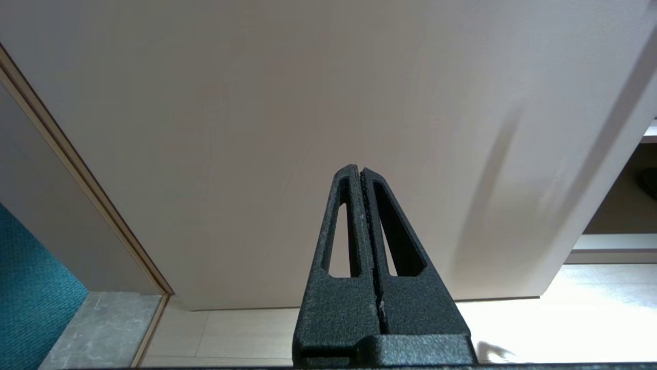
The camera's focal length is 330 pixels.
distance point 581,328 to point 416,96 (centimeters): 73.1
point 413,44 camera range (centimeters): 44.7
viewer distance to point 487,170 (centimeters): 58.3
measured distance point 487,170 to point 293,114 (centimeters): 34.5
